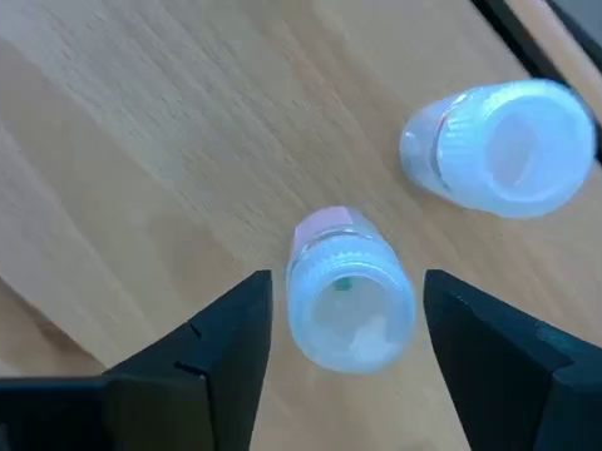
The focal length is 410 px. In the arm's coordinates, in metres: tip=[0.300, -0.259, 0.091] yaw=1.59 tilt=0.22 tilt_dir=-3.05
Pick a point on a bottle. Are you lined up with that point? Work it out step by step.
Bottle: pixel (499, 142)
Going straight down, the gripper lands at: (361, 296)
Error right in the picture ≈ 0.031 m
Error up in the picture ≈ 0.040 m
Picture right, in the arm's axes = (cos(yaw), sin(yaw)) = (cos(1.59), sin(1.59)) = (-0.019, 1.000)
Picture up, in the arm's axes = (-sin(yaw), cos(yaw)) = (-1.000, -0.019)
Move = error right × picture right + error up × picture up = 0.031 × (-0.019, 1.000) + 0.040 × (-1.000, -0.019) = (-0.041, 0.030) m
Goal = tip + move = (0.300, -0.259) + (-0.041, 0.030) = (0.259, -0.229) m
Length of the move = √((-0.041)² + 0.030²) = 0.051 m
Lined up (within 0.02 m)? 0.051 ≥ 0.02, so no
